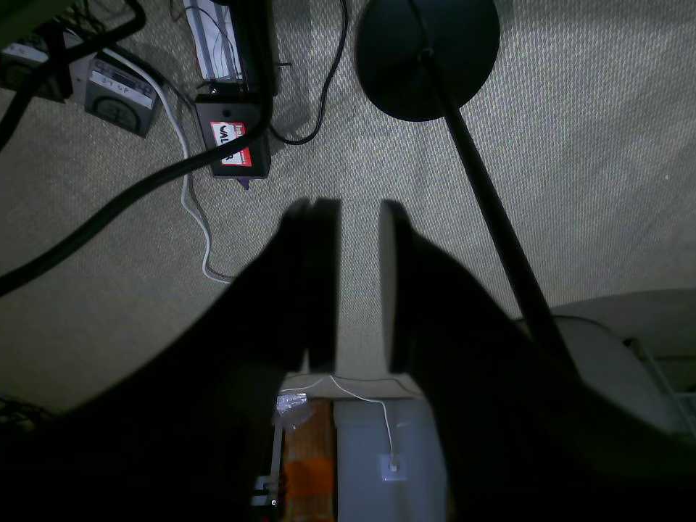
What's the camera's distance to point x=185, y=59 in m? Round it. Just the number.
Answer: 0.54
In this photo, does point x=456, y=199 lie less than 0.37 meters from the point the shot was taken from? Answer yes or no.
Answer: No.
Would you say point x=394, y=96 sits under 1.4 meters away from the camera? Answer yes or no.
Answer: Yes.
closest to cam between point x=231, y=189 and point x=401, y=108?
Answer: point x=401, y=108
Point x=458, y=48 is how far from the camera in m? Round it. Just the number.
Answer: 0.52
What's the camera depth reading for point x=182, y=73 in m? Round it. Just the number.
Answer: 0.55
